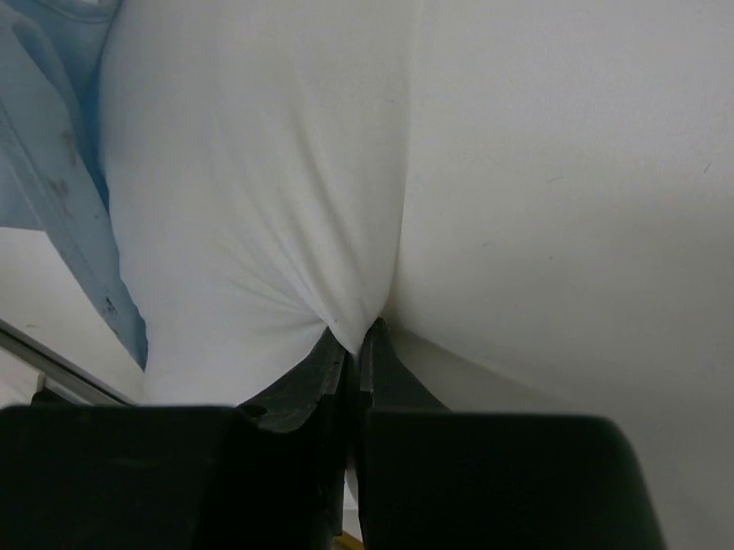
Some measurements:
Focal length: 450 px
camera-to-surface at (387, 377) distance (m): 0.09
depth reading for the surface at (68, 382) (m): 0.41
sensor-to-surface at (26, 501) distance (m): 0.03
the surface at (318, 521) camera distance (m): 0.07
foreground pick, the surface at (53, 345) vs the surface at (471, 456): surface at (471, 456)
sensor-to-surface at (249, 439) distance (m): 0.04
